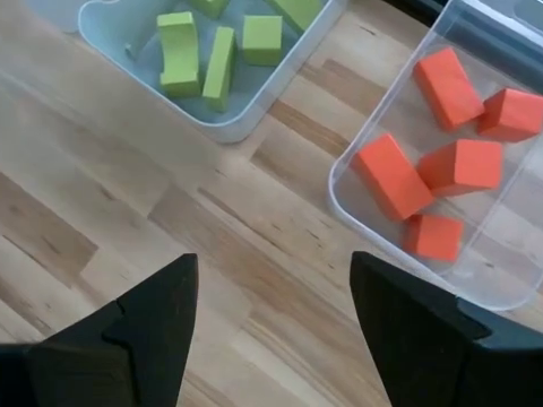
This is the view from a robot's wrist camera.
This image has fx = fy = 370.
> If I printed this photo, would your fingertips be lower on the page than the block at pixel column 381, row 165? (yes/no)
yes
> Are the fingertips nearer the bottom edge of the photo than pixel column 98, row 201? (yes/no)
yes
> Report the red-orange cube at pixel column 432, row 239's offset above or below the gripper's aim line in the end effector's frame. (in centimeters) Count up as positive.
-6.4
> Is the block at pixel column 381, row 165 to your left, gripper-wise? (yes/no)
no
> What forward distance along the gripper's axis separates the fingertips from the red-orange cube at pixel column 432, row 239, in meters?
0.150
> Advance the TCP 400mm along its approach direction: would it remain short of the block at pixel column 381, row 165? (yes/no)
no
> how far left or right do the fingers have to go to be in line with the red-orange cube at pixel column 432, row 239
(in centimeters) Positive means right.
+12.9
